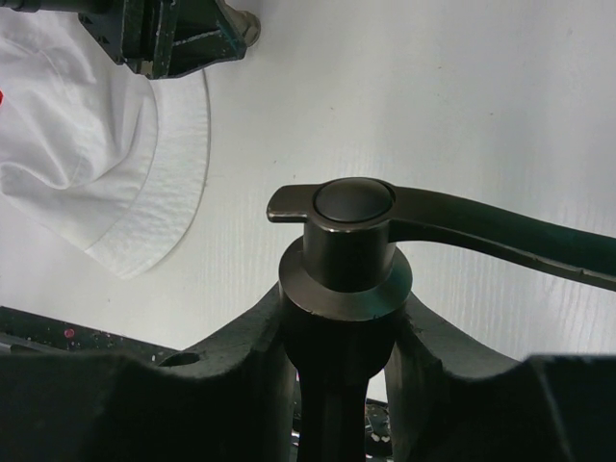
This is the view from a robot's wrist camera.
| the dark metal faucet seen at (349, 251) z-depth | 77 mm. |
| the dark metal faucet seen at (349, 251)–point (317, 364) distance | 28 mm. |
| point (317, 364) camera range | 89 mm. |
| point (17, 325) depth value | 504 mm. |
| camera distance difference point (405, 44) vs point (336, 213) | 197 mm. |
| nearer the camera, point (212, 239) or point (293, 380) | Point (293, 380). |
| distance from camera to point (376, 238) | 76 mm. |
